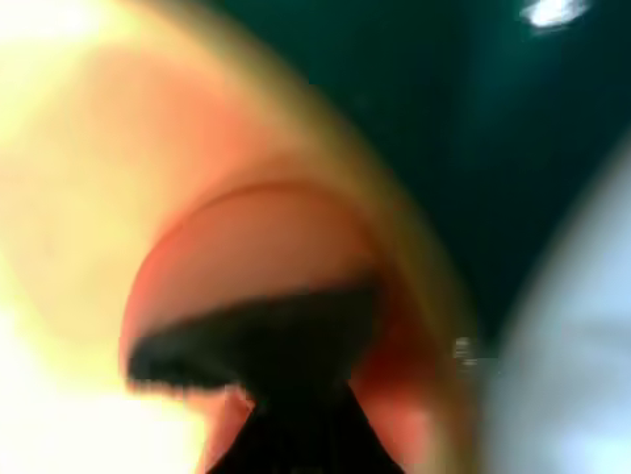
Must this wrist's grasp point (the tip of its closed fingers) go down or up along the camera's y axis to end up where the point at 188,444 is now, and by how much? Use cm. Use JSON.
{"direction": "down", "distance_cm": 2.0}

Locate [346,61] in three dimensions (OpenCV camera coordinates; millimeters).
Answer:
(5, -30, 73)

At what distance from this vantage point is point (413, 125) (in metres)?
0.076

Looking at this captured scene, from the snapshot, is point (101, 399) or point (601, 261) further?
point (101, 399)

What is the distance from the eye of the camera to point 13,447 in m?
0.124

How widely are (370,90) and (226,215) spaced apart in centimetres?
3.7

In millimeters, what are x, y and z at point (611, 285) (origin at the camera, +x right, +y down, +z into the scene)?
(55, 9, 79)

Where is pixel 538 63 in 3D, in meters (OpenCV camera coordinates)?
(0.036, -0.028, 0.068)

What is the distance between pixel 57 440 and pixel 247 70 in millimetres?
118

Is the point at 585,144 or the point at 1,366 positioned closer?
the point at 585,144

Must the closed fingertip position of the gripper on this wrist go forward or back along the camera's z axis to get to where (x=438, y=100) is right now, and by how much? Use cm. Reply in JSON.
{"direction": "back", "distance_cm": 2.1}

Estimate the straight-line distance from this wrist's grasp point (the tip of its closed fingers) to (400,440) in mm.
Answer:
25

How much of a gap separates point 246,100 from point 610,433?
0.100 m

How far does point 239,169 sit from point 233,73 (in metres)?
0.018

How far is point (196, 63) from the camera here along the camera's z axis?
0.076 m

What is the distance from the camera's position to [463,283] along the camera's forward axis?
86mm

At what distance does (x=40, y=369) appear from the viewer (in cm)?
11.4

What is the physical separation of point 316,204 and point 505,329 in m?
0.046

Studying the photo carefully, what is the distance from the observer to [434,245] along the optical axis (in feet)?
0.276

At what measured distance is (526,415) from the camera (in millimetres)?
93

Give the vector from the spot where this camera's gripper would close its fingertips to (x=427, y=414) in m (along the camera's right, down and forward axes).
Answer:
(0.028, 0.005, 0.001)

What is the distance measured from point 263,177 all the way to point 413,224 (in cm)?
3.0

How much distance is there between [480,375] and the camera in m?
0.092

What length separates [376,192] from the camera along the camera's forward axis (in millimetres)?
82

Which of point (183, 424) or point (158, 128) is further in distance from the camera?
point (183, 424)
